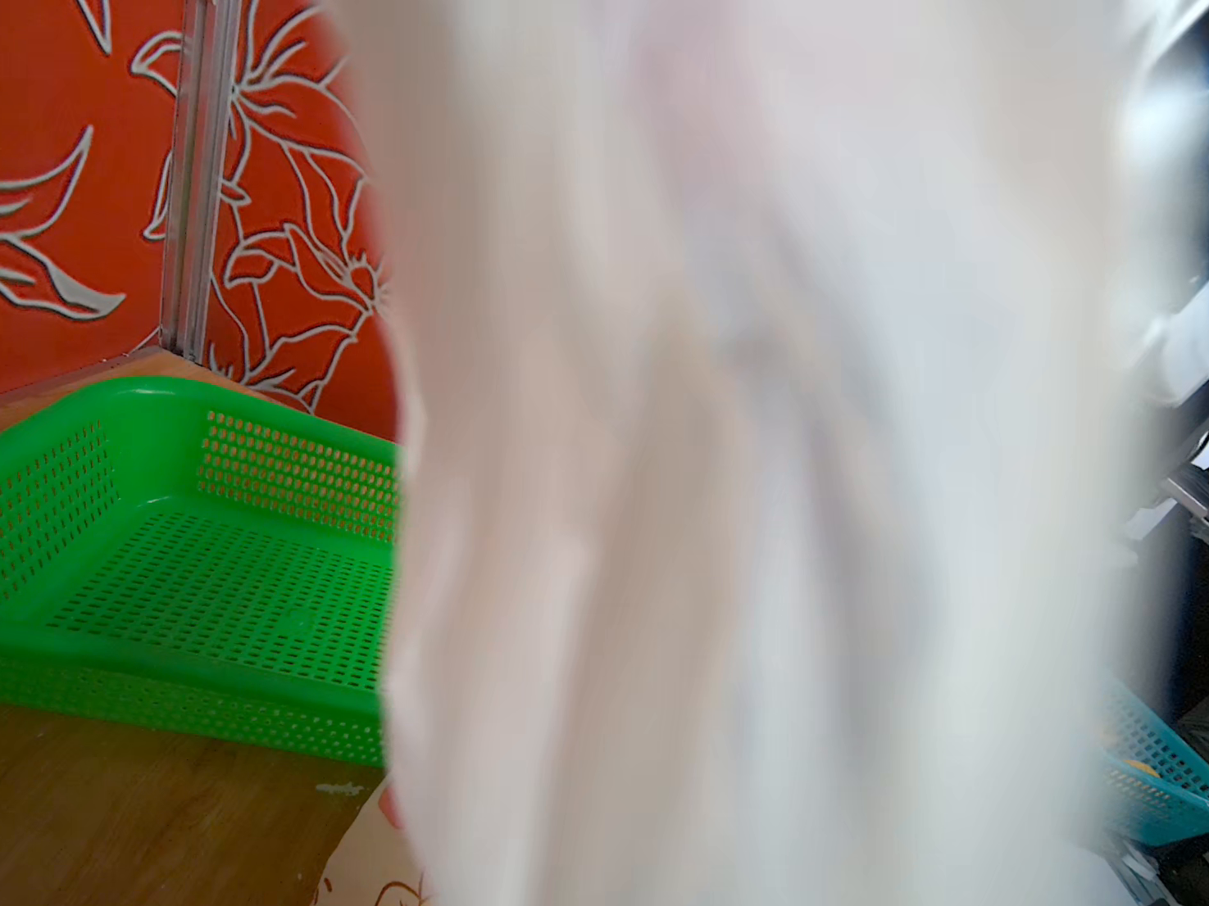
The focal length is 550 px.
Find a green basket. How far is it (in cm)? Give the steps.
Position in the image: (144, 561)
Edge pixels: (102, 718), (160, 378)
Size in pixels = sqrt((160 - 102)^2 + (718 - 378)^2) = 345 px
Real size ≈ 24.3 cm
Distance from the camera = focal length * real size / size in pixels = 550 * 24.3 / 345 = 38.7 cm
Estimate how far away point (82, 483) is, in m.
0.389
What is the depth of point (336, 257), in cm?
65.5
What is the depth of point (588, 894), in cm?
6.3
